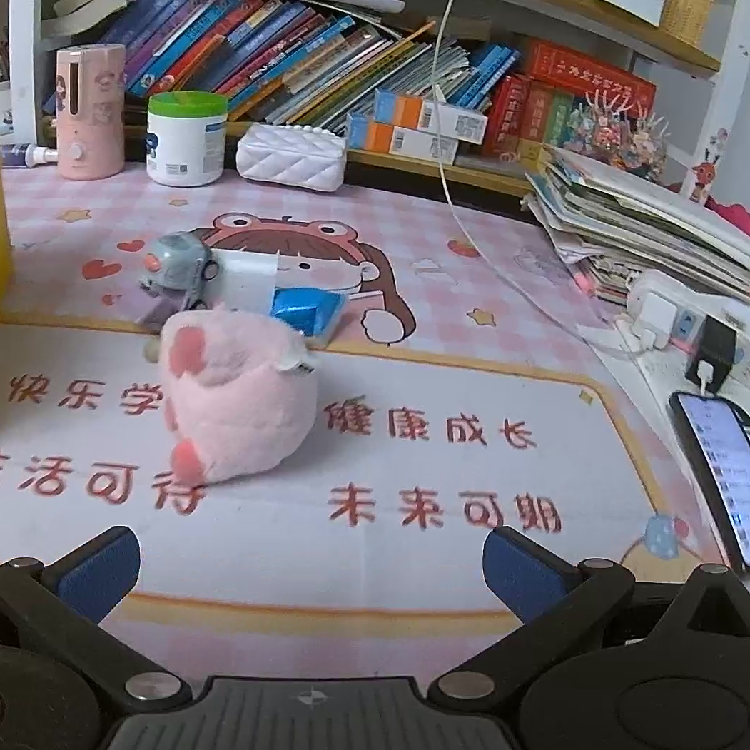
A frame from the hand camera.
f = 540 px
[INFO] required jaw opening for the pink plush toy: 2.9 inches
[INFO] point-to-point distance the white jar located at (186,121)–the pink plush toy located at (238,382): 16.3 inches
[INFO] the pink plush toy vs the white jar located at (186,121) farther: The white jar
